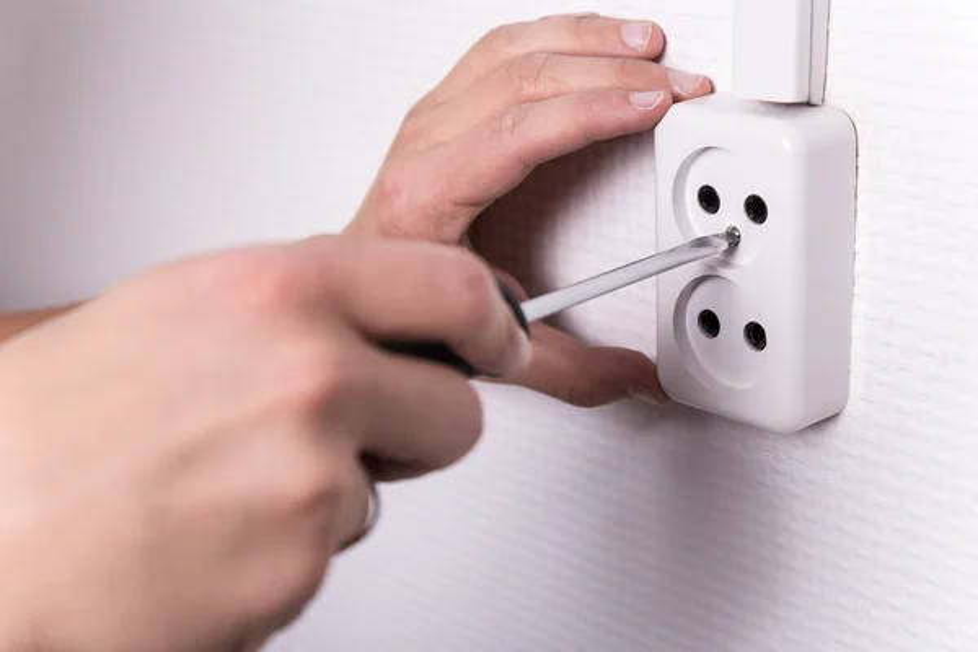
Seen from the camera, the screwdriver at (579, 292) lies at a depth of 58.7 centimetres.
The camera depth at the white plastic housing at (763, 264) is 61.4 centimetres.
The range from the camera to point (850, 494) is 64.6 centimetres.
The range from the camera to point (528, 413) is 76.8 centimetres.
The range from the camera to point (258, 444) is 51.4 centimetres.
The camera is separated from point (558, 80) by 66.2 centimetres.
